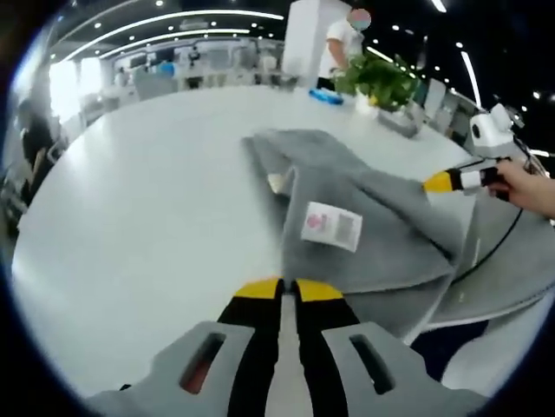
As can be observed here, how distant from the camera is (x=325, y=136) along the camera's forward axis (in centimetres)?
33.4

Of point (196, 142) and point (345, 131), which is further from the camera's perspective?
point (345, 131)

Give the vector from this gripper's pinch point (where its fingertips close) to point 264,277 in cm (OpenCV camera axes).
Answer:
(-1.4, 1.2, 2.0)

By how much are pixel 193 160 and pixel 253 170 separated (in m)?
0.101

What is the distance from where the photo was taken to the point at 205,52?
11.871ft

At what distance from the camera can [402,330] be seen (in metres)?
0.107

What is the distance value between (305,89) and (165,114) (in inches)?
35.69

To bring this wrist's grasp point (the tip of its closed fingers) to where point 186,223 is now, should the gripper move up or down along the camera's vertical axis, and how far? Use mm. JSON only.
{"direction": "up", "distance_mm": 28}

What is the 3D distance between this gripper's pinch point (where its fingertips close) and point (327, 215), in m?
0.057

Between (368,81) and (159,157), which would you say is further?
(368,81)

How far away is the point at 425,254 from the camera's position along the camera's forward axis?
5.89 inches

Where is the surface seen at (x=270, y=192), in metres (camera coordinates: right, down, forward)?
(-0.017, -0.011, 0.224)

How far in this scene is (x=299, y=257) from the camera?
134 mm

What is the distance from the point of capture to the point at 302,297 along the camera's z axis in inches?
3.39

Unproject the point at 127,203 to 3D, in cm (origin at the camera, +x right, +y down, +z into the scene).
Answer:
(-20.5, 0.3, 17.6)

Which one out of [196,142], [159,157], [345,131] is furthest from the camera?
[345,131]

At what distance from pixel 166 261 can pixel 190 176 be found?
0.131 m

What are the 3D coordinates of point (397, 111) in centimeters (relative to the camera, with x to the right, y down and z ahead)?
(46.6, -37.0, 59.1)

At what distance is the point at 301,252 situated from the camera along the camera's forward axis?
5.38 inches

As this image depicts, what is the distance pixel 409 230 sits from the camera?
0.181 m

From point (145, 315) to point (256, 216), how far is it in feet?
0.489

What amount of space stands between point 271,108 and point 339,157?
0.361 metres

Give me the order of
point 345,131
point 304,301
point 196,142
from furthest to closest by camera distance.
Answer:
point 345,131 > point 196,142 > point 304,301

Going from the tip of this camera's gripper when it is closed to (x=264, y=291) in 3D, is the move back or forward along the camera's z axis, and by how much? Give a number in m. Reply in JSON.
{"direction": "back", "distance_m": 0.034}

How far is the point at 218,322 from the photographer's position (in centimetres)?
6.0

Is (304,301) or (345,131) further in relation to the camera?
(345,131)

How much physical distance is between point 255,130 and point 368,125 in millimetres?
420
